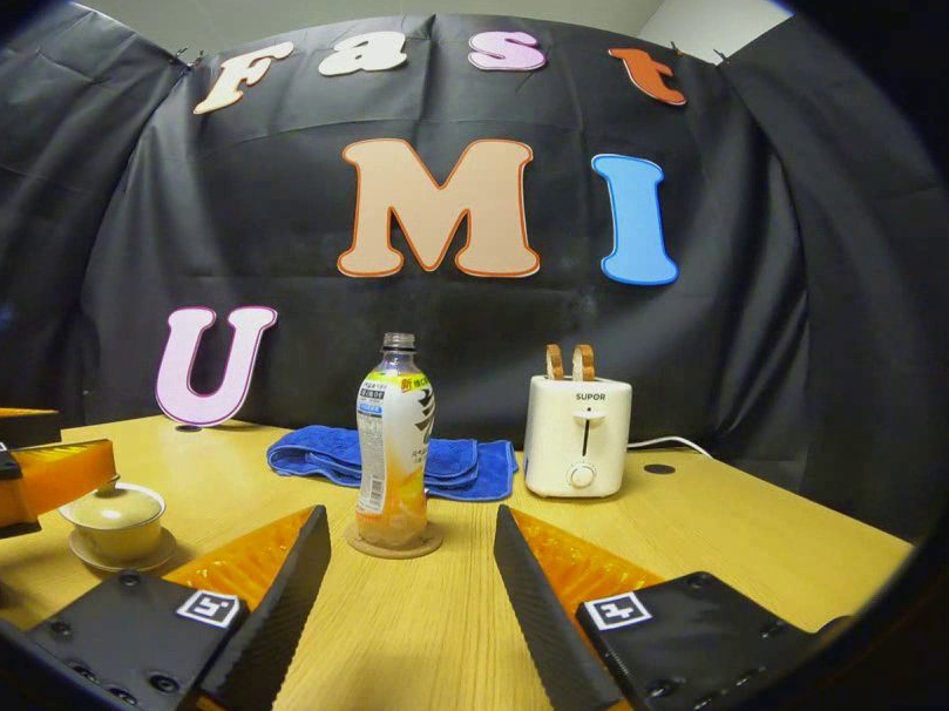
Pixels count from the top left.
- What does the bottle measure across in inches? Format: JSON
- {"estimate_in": 2.2}
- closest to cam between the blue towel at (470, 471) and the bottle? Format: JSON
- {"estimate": "bottle"}
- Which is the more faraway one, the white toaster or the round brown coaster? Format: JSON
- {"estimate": "white toaster"}
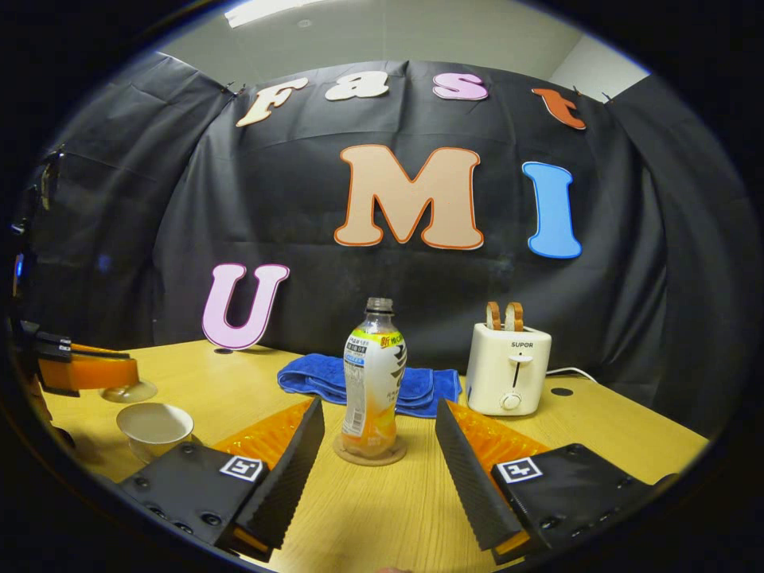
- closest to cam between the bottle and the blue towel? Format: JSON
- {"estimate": "bottle"}
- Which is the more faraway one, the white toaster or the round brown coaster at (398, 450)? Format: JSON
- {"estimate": "white toaster"}
